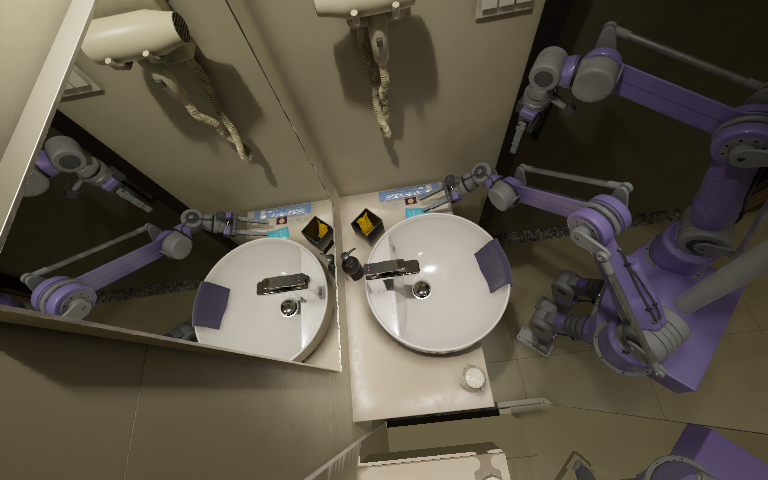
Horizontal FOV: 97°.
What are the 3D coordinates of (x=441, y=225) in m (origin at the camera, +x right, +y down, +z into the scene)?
(0.206, -0.052, 1.210)

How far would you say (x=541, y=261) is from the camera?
195.8 cm

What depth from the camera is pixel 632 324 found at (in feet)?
2.468

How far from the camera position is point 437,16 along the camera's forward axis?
2.399 ft

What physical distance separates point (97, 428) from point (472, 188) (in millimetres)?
1051

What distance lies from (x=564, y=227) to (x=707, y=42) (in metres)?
1.190

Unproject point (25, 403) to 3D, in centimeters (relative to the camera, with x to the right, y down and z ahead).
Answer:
(-21.7, 9.9, 20.4)

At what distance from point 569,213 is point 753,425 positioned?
1.664 metres

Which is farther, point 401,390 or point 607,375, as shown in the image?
point 607,375

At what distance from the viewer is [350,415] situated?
1.001 metres

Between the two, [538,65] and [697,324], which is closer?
[538,65]

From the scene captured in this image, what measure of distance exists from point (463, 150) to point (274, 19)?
27.40 inches

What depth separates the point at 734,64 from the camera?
1031mm

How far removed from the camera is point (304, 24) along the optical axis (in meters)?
0.717

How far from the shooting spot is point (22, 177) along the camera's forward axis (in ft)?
0.660

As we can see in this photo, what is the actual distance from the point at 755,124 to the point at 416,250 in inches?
34.82

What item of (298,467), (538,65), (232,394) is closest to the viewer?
(232,394)

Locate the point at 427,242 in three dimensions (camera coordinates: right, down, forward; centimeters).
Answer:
(16.0, 0.9, 124.4)

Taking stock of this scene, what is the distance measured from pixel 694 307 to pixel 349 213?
108.9 centimetres

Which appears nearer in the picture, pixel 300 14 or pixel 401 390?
pixel 300 14

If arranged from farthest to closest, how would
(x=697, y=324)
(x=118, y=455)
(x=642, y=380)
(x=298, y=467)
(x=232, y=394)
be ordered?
(x=642, y=380)
(x=697, y=324)
(x=298, y=467)
(x=232, y=394)
(x=118, y=455)

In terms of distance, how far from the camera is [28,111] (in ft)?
0.739

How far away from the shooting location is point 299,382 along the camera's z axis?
643 millimetres
